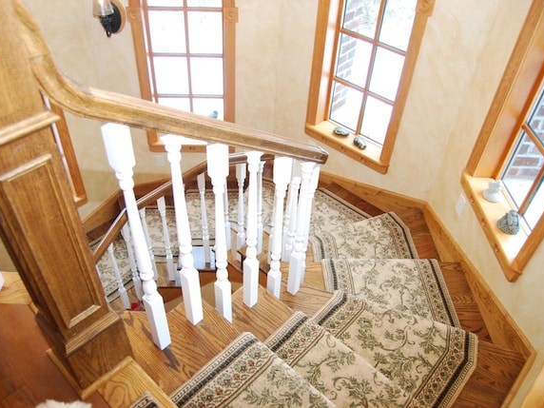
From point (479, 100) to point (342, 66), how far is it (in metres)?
1.45

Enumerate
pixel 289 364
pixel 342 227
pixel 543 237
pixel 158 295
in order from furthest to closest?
pixel 342 227 → pixel 543 237 → pixel 289 364 → pixel 158 295

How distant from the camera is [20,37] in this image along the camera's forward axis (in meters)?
0.73

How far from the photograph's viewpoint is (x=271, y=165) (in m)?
4.81

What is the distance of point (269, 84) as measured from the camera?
4364 millimetres

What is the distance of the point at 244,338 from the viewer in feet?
5.02

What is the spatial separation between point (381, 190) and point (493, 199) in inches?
48.1

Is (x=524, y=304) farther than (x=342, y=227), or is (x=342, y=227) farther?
(x=342, y=227)

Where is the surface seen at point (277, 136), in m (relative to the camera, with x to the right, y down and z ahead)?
(0.02, -0.22, 1.44)

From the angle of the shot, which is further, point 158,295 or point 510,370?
point 510,370

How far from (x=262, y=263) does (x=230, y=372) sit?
1.18 metres

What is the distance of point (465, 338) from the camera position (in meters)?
2.23

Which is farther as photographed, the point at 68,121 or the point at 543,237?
the point at 68,121

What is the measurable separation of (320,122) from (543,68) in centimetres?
208

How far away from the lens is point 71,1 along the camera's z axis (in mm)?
3453

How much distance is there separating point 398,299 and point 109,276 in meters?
2.41

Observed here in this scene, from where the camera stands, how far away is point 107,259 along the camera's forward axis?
151 inches

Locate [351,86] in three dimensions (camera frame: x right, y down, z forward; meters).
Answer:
(0.72, -1.07, 3.97)

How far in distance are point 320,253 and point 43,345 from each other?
2315 millimetres

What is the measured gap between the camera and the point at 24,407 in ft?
3.68

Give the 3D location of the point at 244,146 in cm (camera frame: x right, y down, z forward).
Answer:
(-8, -17, 129)

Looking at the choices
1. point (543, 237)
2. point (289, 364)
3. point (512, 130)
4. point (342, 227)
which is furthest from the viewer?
point (342, 227)

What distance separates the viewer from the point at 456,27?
2.93 metres
